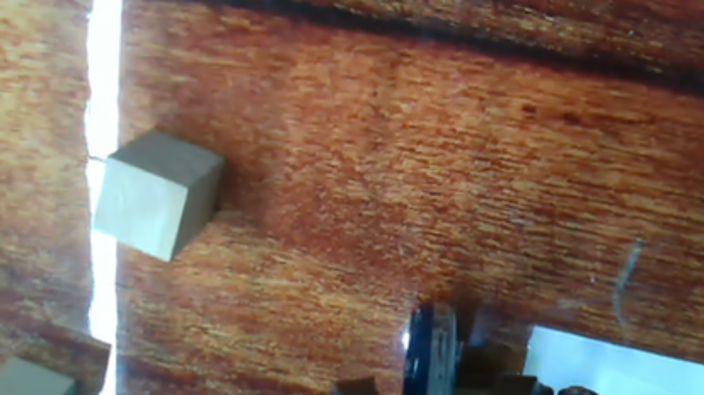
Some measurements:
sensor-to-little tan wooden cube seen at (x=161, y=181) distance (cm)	26
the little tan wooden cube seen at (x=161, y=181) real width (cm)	4
